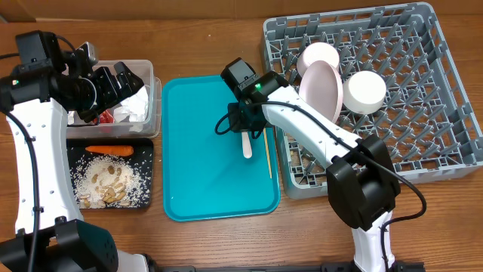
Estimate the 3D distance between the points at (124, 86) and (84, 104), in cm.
7.9
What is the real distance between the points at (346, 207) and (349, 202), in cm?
1.8
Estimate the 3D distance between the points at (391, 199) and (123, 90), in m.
0.501
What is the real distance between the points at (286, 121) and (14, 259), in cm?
41.1
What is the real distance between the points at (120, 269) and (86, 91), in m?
0.305
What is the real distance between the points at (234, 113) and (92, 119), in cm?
30.0
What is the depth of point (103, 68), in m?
0.632
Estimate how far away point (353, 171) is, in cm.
47.7
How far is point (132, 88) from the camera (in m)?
0.641
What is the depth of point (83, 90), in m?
0.593
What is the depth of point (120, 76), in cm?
64.6
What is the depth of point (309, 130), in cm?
53.6
